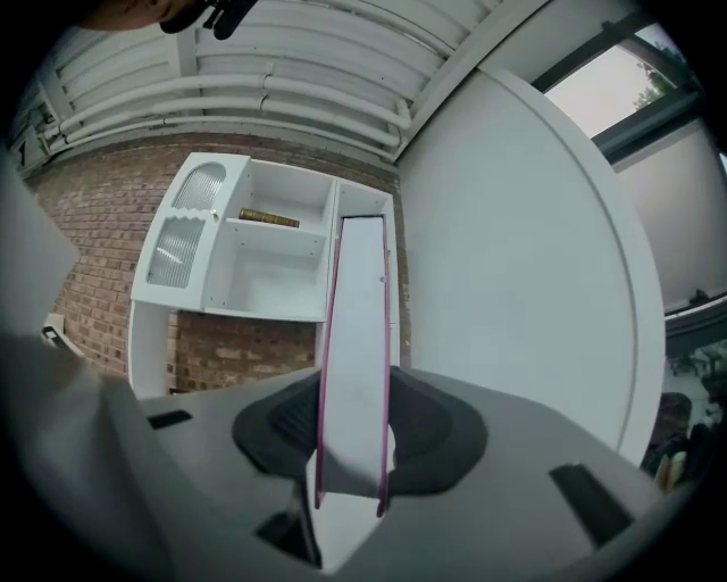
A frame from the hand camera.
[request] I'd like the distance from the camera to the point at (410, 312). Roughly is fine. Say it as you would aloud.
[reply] one hundred eight centimetres
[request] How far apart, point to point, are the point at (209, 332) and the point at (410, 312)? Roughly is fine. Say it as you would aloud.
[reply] one hundred twelve centimetres
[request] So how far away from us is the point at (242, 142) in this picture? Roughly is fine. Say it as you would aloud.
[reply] eighty-six centimetres
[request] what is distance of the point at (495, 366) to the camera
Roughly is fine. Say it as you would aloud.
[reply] fifty-four centimetres
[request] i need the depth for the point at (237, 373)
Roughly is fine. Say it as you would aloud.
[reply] sixty-four centimetres
